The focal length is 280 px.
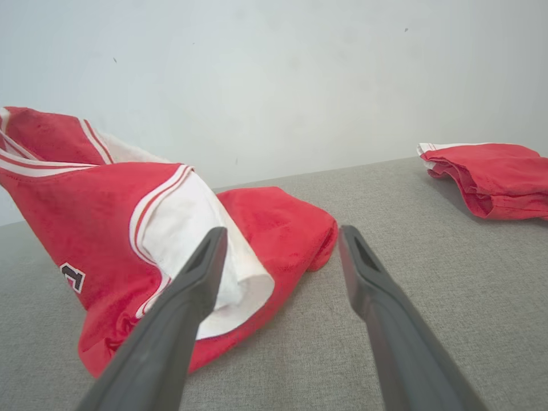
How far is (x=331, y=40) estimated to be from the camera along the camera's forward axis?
54.7cm

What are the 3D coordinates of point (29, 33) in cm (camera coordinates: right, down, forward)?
(-47.9, -33.6, 57.3)

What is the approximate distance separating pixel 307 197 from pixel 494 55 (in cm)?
50.8

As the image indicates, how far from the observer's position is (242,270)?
0.17 metres

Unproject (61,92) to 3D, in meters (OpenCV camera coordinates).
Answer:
(-0.445, -0.236, 0.616)

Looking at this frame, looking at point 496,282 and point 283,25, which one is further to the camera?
point 283,25

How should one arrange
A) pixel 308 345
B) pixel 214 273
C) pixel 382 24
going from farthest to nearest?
pixel 382 24 > pixel 308 345 > pixel 214 273

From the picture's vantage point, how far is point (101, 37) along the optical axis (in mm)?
569

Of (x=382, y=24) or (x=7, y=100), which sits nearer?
(x=382, y=24)

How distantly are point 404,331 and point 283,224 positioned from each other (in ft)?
0.70

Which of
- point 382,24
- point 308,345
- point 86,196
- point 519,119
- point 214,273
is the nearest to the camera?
point 214,273

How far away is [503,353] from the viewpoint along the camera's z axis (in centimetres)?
16.5

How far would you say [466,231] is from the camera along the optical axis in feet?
0.89

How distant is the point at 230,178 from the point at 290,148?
0.16 meters

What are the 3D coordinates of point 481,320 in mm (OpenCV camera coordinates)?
(155, 86, 188)

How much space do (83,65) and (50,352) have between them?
571 mm

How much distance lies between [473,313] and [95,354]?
0.29 metres

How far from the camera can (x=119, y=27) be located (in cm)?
55.9

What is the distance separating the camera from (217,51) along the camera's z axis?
56.7cm

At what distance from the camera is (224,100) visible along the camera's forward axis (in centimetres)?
60.3

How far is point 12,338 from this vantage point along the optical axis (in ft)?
0.85

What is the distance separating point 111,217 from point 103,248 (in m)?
0.03

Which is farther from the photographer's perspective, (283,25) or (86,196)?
(283,25)
